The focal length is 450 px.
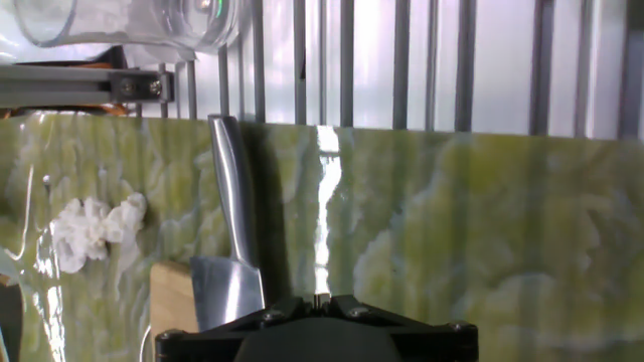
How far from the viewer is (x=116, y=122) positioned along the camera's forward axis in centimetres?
46.2

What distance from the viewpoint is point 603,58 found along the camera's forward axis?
21.9cm

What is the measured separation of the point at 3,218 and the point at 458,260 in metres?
0.593

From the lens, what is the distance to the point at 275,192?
0.351m

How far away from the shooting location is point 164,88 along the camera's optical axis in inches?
15.93

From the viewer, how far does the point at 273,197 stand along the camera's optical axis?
35.3cm

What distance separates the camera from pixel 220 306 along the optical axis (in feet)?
1.221

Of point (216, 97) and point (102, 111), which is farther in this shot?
point (102, 111)

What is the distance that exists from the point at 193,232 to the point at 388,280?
198 mm

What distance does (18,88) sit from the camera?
0.343m

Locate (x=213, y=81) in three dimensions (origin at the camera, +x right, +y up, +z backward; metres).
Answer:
(-0.092, 0.079, -0.378)

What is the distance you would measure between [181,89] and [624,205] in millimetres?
338

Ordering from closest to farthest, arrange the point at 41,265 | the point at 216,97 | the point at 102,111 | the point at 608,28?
the point at 608,28
the point at 216,97
the point at 102,111
the point at 41,265

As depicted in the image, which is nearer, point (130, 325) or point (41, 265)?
point (130, 325)

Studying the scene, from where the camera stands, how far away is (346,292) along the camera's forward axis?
0.322 meters

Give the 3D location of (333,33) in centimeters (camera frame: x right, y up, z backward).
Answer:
(0.6, 9.6, -30.5)

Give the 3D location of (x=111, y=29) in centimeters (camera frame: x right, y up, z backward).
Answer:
(-15.5, 10.6, -33.1)

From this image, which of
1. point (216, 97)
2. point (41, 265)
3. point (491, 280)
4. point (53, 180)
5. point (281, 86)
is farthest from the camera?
point (41, 265)

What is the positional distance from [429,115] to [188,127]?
0.223 metres

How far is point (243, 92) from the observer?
14.14 inches

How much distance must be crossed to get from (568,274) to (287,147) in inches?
7.79

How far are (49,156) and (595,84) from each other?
0.563 meters
